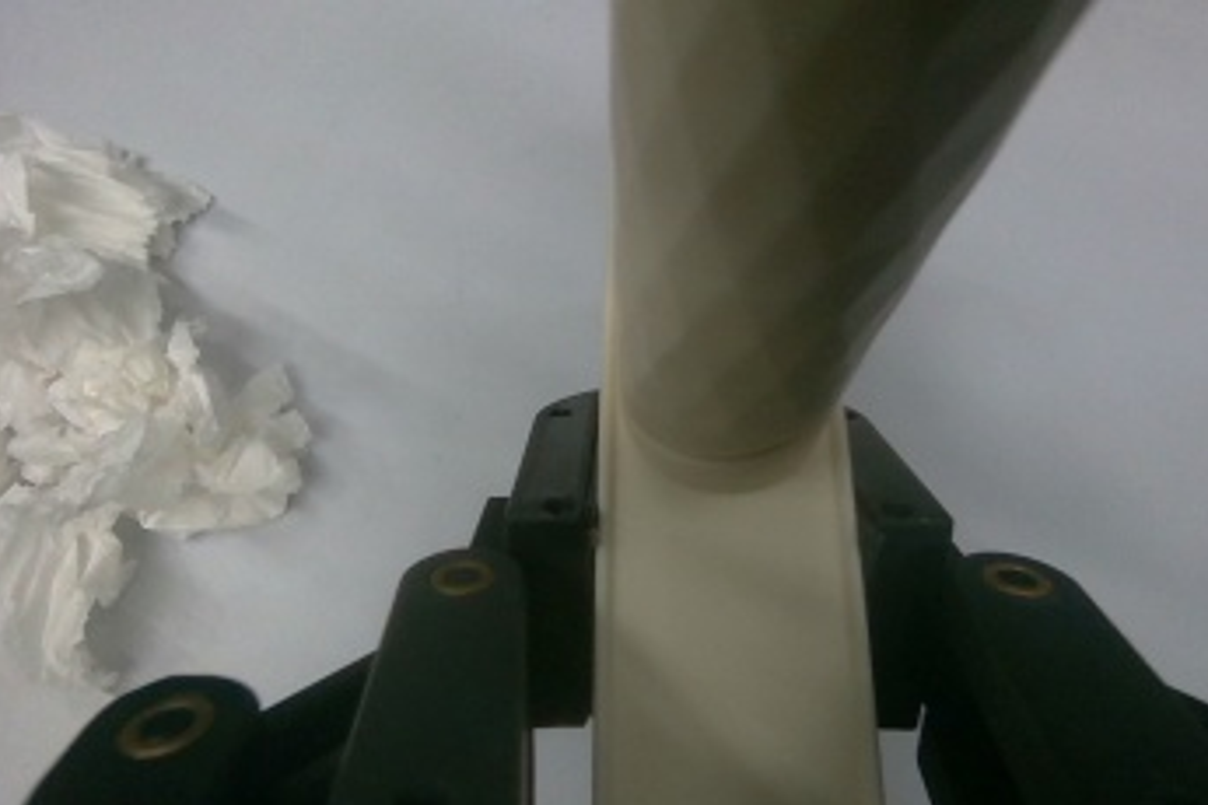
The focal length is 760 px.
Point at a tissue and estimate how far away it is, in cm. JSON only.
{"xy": [61, 421], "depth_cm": 15.5}
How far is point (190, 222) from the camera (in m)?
0.20
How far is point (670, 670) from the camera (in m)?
0.07
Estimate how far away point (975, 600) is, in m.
0.07
